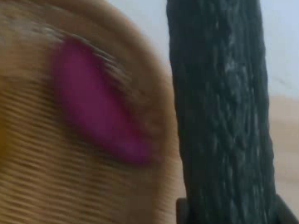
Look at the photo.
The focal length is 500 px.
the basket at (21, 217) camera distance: 14.7in
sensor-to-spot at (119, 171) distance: 15.0in
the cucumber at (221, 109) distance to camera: 5.5in
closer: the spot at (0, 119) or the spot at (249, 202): the spot at (249, 202)
